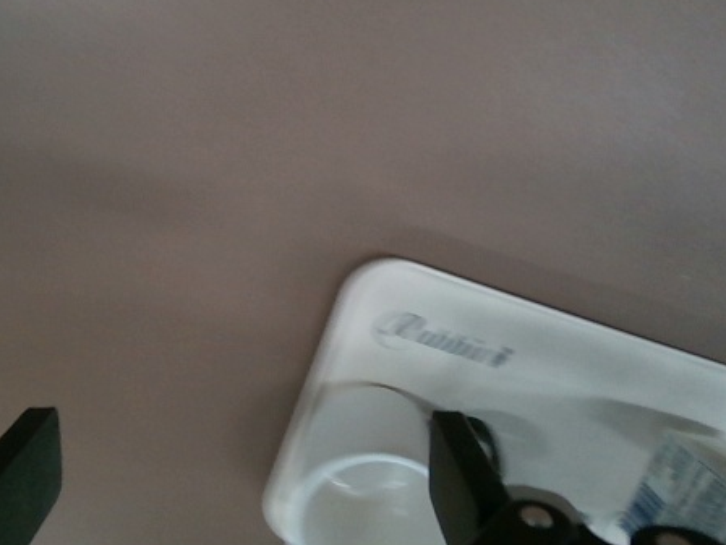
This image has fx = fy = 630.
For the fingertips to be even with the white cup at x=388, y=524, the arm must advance 0.226 m.
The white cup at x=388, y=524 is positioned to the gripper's right.
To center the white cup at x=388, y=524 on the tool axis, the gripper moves 0.077 m right and 0.164 m down.
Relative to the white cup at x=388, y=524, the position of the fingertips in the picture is higher.
